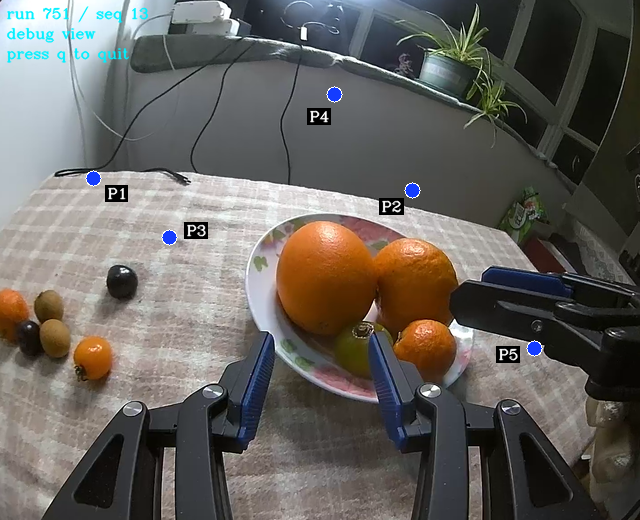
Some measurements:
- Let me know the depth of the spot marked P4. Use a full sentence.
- From the viewpoint of this photo, the spot marked P4 is 0.502 m away.
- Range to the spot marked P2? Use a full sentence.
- The photo places the spot marked P2 at a depth of 0.696 m.
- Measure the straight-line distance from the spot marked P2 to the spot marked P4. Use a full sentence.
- Taking depth into account, the spot marked P2 and the spot marked P4 are 0.329 m apart.
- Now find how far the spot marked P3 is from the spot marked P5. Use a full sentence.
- The 3D distance between the spot marked P5 and the spot marked P3 comes to 0.396 m.
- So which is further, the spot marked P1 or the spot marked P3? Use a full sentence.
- When the spot marked P1 and the spot marked P3 are compared by camera distance, the farther is the spot marked P1.
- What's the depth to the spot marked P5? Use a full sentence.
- By my estimate, the spot marked P5 is 0.232 m from the camera.
